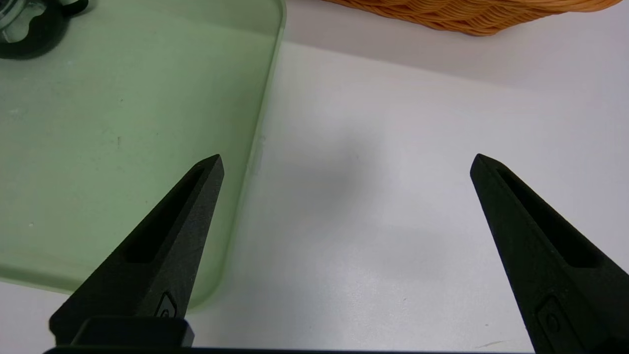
What's the range from the camera to pixel (403,199)?
Options: 15.8 cm | 10.0 cm | 25.0 cm | 39.5 cm
25.0 cm
In terms of distance from the camera, by what margin does pixel (47,77) exceed pixel (570,341)?
Options: 19.7 cm | 2.2 cm | 4.6 cm | 9.5 cm
19.7 cm
what depth is pixel (137,211) at
Options: 16.1 cm | 24.4 cm | 37.1 cm
24.4 cm
Going by depth from the camera, is pixel (510,231) the nearer one relative to pixel (593,209)?
Options: No | Yes
Yes
Let me know the depth of pixel (518,259).
Options: 3.8 cm | 8.3 cm | 18.3 cm
8.3 cm
